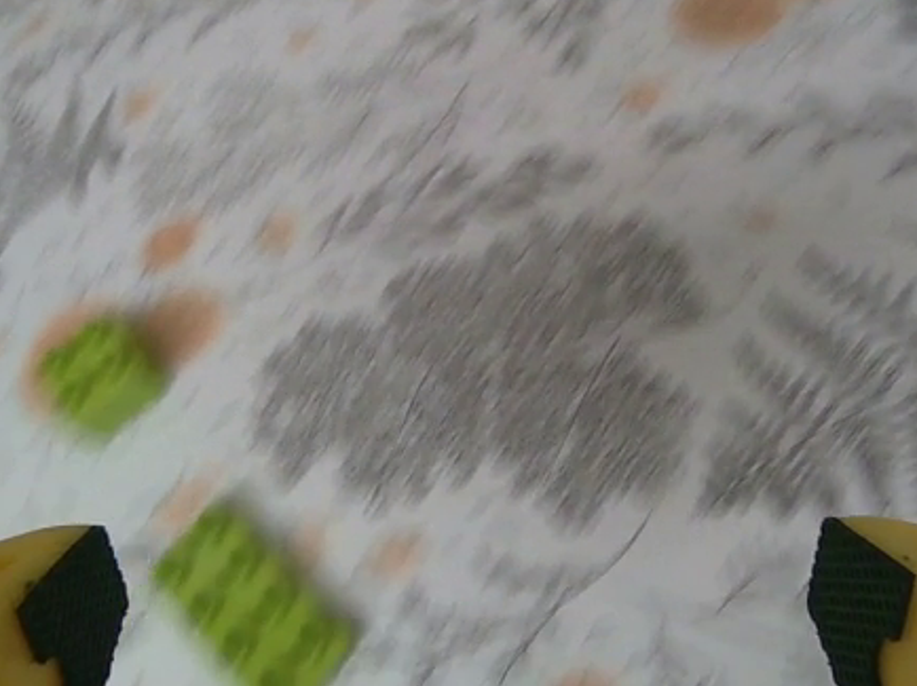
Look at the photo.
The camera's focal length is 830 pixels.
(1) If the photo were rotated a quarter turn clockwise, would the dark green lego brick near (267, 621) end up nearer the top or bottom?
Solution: top
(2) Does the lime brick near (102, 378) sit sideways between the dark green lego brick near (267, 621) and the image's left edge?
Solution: yes
